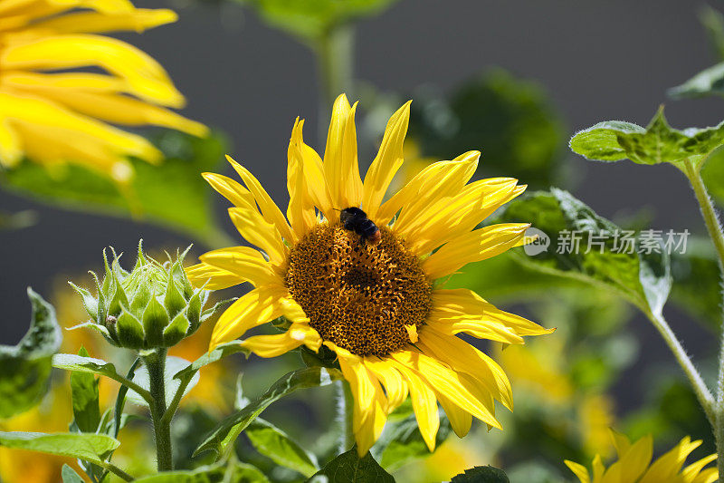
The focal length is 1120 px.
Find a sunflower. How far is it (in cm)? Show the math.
Pixel: (372, 277)
Edges: (228, 158), (510, 400)
Apparent size = sqrt((510 - 228)**2 + (400 - 158)**2) = 372 px
True size ~ 12.1 cm
Distance from the camera = focal length * true size / apparent size = 1120 * 12.1 / 372 = 36.4 cm
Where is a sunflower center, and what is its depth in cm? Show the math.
Pixel: (358, 288)
Edges: (291, 250), (422, 324)
Apparent size = sqrt((422 - 291)**2 + (324 - 250)**2) = 150 px
True size ~ 5.0 cm
Distance from the camera = focal length * true size / apparent size = 1120 * 5.0 / 150 = 37.3 cm
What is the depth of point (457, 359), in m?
0.360
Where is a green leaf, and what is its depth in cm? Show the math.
Pixel: (602, 257)
Edges: (509, 203), (667, 294)
Apparent size = sqrt((667 - 509)**2 + (294 - 203)**2) = 182 px
True size ~ 6.8 cm
Distance from the camera = focal length * true size / apparent size = 1120 * 6.8 / 182 = 41.8 cm
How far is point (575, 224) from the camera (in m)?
0.407
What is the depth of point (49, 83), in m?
0.380
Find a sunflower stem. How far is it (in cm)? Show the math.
Pixel: (159, 409)
Edges: (155, 351), (165, 470)
Apparent size = sqrt((165 - 155)**2 + (470 - 351)**2) = 119 px
True size ~ 3.6 cm
Distance from the camera = focal length * true size / apparent size = 1120 * 3.6 / 119 = 33.9 cm
